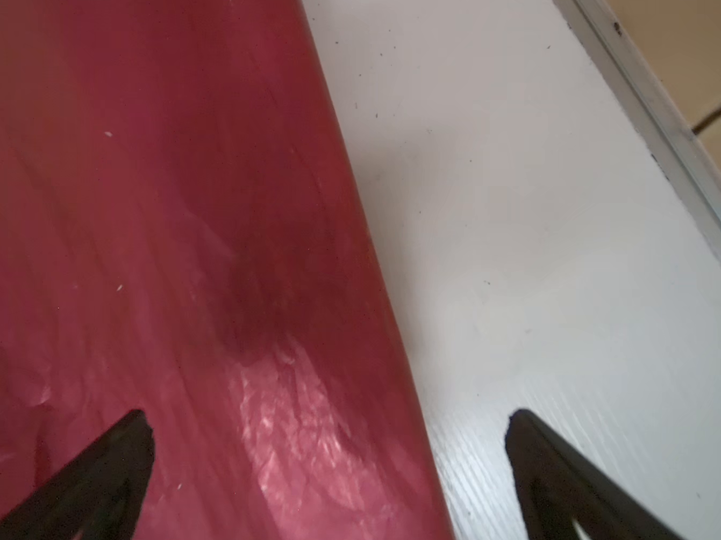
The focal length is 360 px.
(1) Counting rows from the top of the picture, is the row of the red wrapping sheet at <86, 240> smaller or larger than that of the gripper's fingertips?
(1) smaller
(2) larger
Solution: 1
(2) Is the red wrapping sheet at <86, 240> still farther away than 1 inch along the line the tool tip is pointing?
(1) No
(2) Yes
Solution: 2
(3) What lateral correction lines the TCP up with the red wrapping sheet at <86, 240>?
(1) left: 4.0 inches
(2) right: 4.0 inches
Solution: 1
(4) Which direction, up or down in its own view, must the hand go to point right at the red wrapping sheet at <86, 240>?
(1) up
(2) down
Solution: 1
